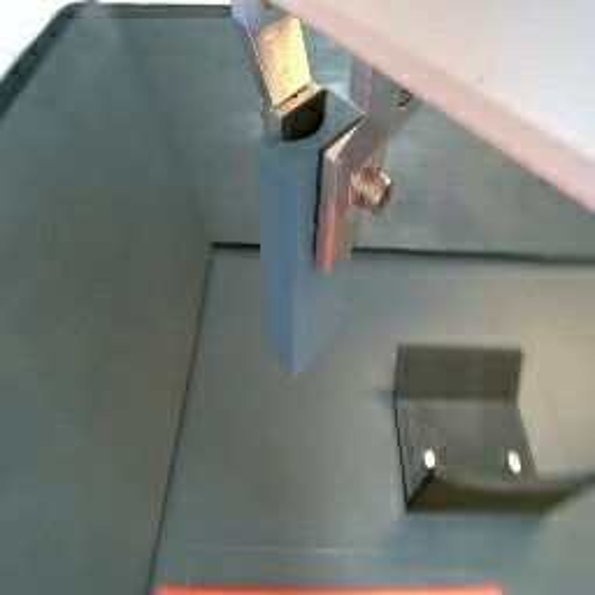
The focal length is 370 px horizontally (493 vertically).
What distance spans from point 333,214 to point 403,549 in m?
0.256

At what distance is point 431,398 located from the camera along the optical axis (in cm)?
35.0

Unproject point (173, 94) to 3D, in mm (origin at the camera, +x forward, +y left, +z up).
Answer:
(424, 138, 181)

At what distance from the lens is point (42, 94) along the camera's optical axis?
12.59 inches

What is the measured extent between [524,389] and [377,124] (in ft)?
1.166

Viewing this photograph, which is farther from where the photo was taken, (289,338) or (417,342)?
(417,342)

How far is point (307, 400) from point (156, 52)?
343 mm

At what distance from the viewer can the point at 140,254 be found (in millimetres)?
354

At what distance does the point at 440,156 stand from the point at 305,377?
0.831 feet

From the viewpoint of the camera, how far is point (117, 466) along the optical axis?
0.283 meters

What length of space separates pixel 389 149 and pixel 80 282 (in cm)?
34.0

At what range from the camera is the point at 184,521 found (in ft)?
1.001

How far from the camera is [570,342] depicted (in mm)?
392

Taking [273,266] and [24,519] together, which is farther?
[24,519]

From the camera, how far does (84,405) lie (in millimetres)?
276

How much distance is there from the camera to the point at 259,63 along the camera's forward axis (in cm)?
11.6

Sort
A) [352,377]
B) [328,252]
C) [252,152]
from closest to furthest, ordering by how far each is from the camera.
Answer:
[328,252] < [352,377] < [252,152]

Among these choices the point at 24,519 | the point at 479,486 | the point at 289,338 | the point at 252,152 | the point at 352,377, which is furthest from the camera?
the point at 252,152

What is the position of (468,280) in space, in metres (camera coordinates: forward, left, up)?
(0.431, -0.211, 0.018)

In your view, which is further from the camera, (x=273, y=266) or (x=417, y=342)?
(x=417, y=342)

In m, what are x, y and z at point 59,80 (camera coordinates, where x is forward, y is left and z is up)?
(0.336, 0.216, 0.154)

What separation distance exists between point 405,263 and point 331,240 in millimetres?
326

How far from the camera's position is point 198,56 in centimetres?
41.9
